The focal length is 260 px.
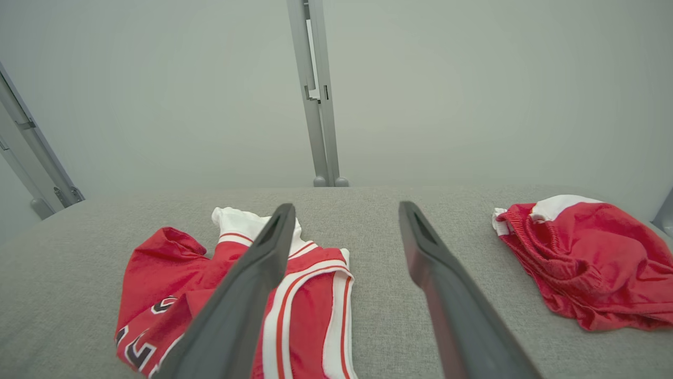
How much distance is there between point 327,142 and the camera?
0.746m

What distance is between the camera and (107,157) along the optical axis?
2.955 feet

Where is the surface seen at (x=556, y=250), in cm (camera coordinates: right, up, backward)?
(21.7, -6.0, -25.1)

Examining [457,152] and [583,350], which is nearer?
[583,350]

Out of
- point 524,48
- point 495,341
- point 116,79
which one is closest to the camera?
point 495,341

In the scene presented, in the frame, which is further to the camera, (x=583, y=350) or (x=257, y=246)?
(x=583, y=350)

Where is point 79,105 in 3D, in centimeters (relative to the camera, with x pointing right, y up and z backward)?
(-83.5, 27.3, -81.3)

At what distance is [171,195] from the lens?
0.523m

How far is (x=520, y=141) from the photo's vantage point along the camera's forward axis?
65.4 centimetres

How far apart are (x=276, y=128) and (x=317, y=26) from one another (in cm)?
28.4

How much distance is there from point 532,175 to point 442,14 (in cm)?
47.3

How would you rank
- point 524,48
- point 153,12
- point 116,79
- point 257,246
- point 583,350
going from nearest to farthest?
point 257,246 → point 583,350 → point 524,48 → point 153,12 → point 116,79

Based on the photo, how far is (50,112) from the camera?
84.1cm

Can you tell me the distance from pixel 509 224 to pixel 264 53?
65.1 cm

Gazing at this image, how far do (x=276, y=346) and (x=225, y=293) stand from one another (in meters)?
0.113

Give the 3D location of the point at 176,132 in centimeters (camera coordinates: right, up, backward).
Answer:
(-50.1, 17.9, -81.0)

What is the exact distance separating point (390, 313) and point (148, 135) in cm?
92.6

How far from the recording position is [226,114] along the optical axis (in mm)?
755

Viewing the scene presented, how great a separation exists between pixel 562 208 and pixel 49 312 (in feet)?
2.005

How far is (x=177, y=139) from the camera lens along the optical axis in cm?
82.1

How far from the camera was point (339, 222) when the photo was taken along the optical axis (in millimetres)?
372

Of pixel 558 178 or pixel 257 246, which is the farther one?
pixel 558 178

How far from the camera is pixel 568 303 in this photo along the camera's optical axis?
224 mm
